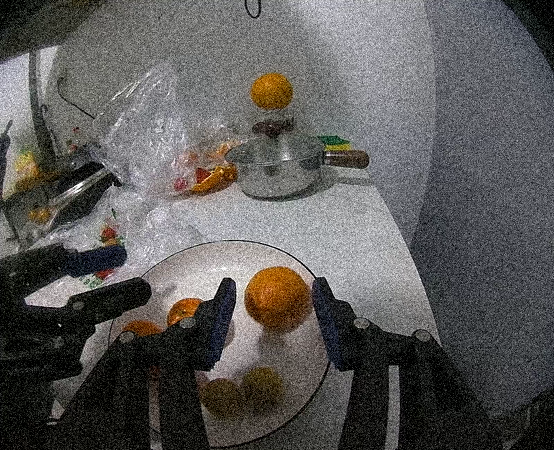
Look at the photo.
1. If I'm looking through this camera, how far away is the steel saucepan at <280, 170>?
283 mm
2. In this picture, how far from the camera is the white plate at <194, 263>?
196 mm
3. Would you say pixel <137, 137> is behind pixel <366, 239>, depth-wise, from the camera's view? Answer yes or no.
Yes
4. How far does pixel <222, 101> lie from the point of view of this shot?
527 mm
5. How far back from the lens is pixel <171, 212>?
224 mm
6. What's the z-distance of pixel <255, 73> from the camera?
468 mm
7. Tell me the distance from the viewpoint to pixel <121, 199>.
285 mm
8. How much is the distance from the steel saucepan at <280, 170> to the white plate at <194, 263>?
167 mm
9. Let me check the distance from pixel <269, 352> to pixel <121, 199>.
320 mm
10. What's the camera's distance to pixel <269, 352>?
132 mm
